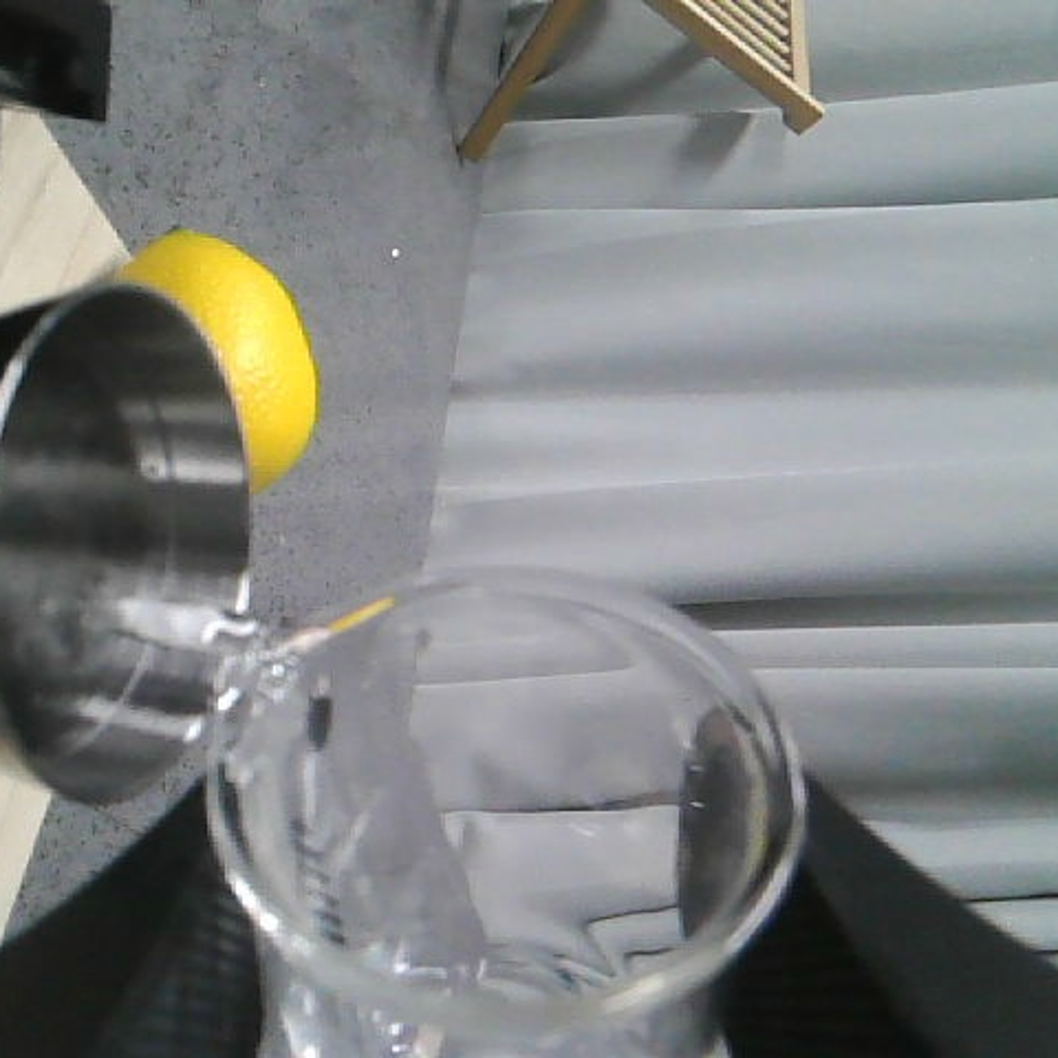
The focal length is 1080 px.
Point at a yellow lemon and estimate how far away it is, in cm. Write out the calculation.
Pixel: (228, 292)
Edge pixels: (173, 232), (304, 446)
Apparent size = √((304 - 173)² + (446 - 232)²) = 251 px
Actual size ≈ 7.6 cm
Distance = focal length × actual size / apparent size = 1080 × 7.6 / 251 = 32.7 cm
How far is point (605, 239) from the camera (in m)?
0.834
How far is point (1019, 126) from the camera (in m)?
0.792
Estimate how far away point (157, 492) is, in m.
0.115
